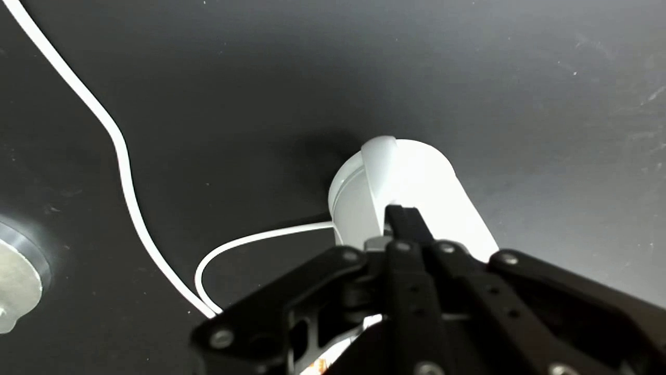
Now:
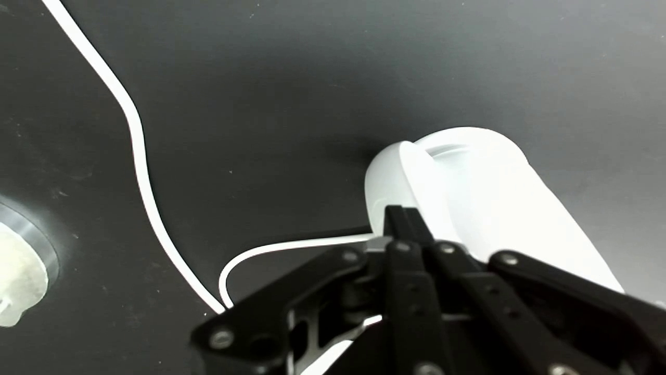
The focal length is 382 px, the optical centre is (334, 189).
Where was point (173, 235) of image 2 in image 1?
[155, 237]
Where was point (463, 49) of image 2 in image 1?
[397, 73]
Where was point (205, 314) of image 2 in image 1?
[189, 312]
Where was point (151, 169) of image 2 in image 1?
[135, 183]
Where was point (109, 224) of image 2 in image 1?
[97, 234]
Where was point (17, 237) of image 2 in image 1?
[13, 250]
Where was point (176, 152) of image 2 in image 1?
[157, 167]
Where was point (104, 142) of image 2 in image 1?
[91, 162]
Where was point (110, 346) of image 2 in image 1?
[100, 346]
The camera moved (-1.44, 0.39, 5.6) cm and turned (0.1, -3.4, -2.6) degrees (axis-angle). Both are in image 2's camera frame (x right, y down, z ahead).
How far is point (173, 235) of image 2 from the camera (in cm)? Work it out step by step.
In image 1: (155, 237)
Lens distortion: small
Without the rotation = (155, 237) rotated by (-0.1, 3.4, 2.6) degrees = (180, 229)
Disparity in x = 180 − 173 = 7 px, too small to triangulate
Depth by eye ≈ 37.9 cm
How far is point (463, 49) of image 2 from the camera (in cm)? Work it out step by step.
In image 1: (397, 73)
Lens distortion: small
Without the rotation = (397, 73) rotated by (-0.1, 3.4, 2.6) degrees = (426, 76)
Disparity in x = 426 − 463 = -37 px
Pixels from centre = 426 − 334 = 92 px
Depth = (focal length × move right − pixels from centre × move ahead) / disparity = (382 × (-1.44) − 92 × 5.6) / (-37) = (-550.08 − 515.2) / (-37) = -1065.28 / (-37) = 28.8 cm
